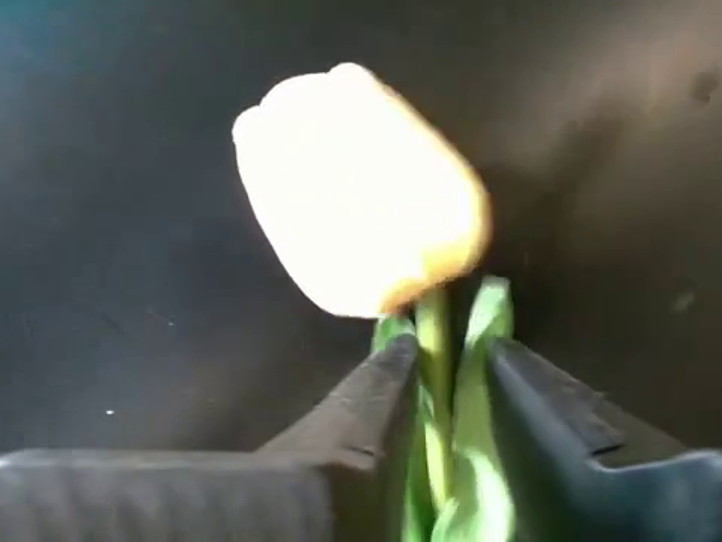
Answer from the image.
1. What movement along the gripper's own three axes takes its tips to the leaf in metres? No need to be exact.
right: 0.01 m; up: 0.01 m; back: 0.00 m
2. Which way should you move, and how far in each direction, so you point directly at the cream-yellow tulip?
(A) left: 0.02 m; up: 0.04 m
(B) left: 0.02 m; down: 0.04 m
(A)
